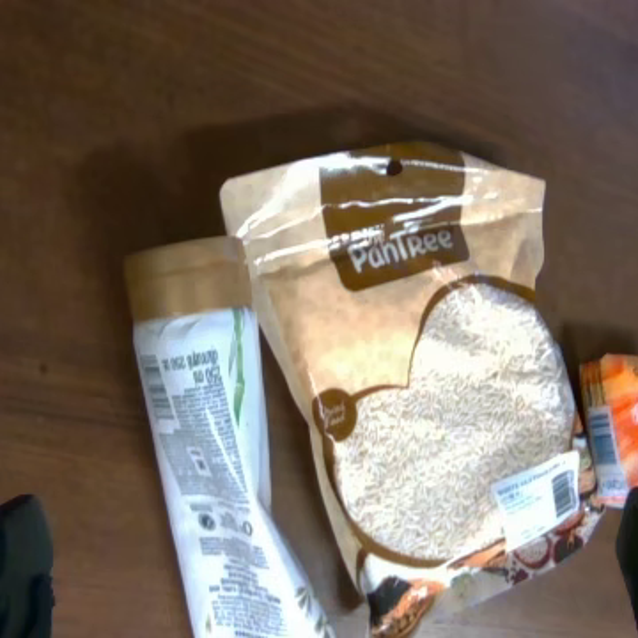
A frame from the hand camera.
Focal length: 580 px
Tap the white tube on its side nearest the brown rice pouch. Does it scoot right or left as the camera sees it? Left
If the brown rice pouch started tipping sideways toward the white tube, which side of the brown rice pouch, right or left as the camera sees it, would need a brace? Left
